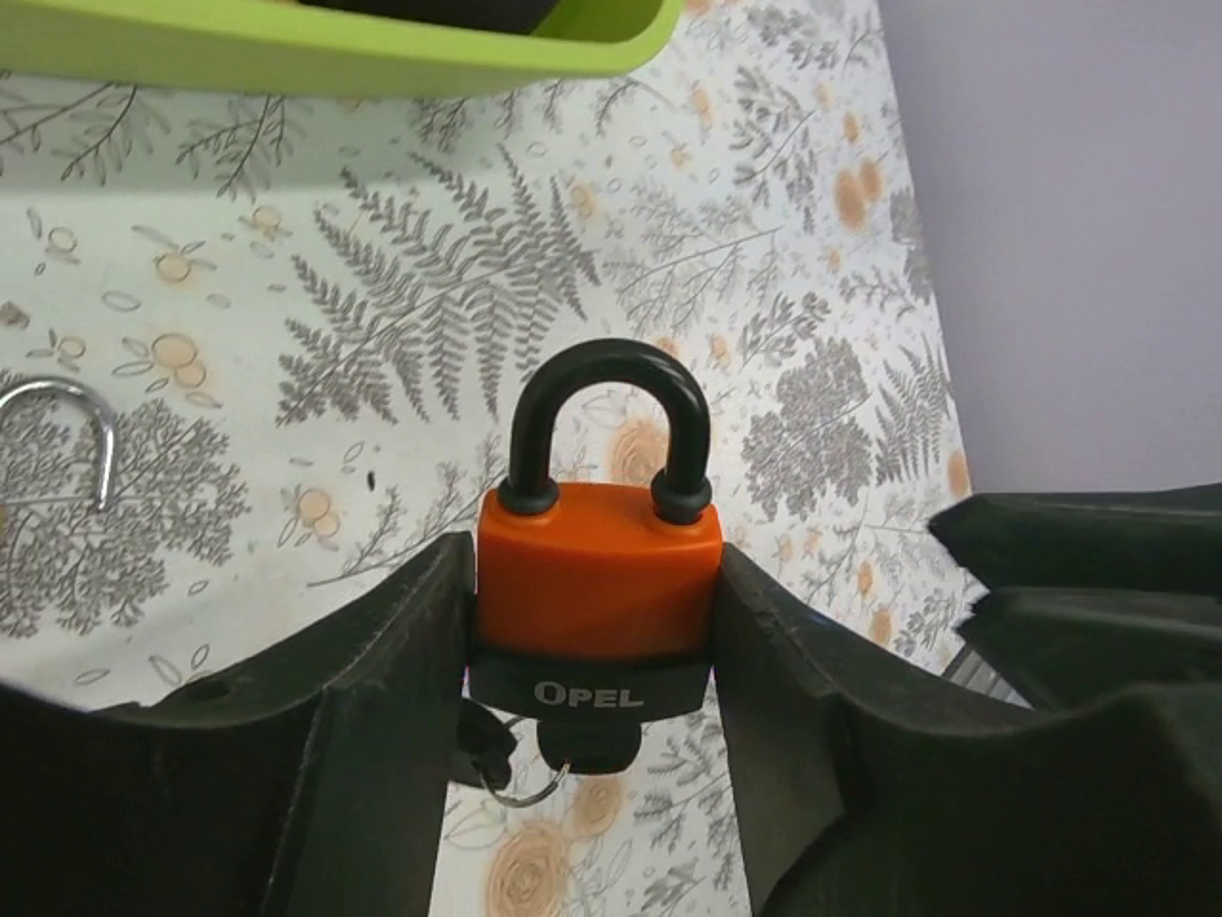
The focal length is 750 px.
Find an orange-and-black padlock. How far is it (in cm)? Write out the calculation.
Position in the image: (596, 574)
Opposite edges: (478, 548), (719, 561)
Span in the image = √((719 - 478)² + (561 - 548)²) = 241 px
True span ≈ 4.0 cm
Depth = focal length × true span / span in the image = 750 × 4.0 / 241 = 12.4 cm
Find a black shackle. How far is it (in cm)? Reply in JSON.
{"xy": [527, 491], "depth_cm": 12.4}
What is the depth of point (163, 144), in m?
0.213
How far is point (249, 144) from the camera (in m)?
0.230
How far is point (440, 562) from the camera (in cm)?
12.6
